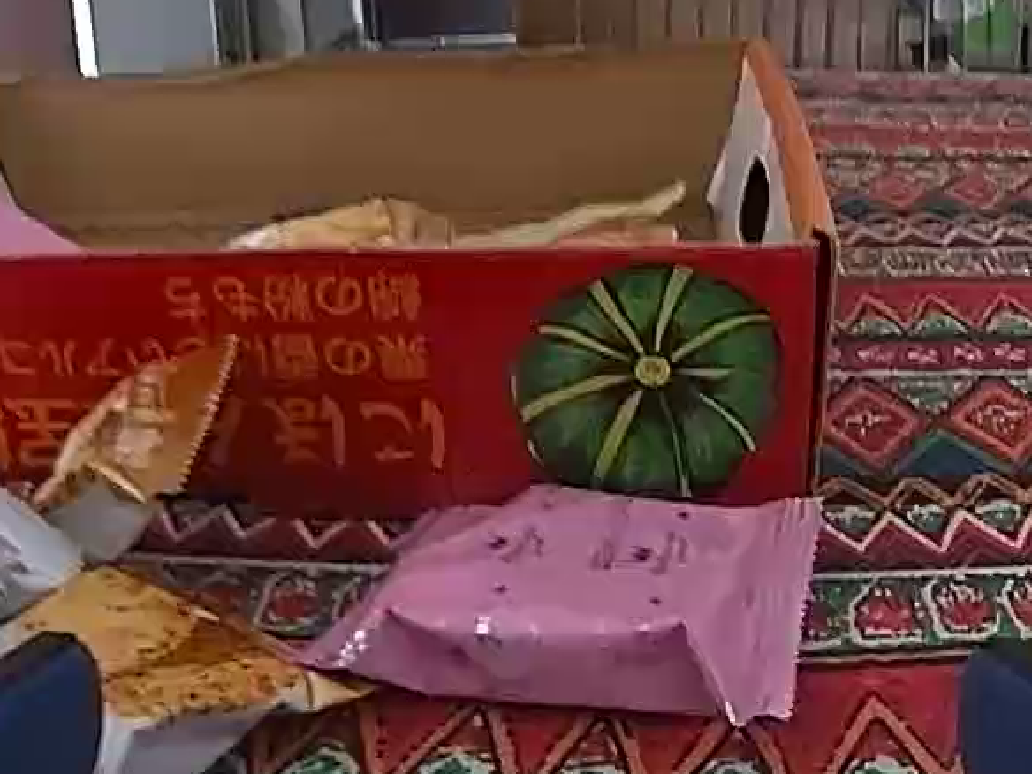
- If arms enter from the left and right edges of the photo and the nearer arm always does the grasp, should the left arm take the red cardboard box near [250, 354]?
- yes
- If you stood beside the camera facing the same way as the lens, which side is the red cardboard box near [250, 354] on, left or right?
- left
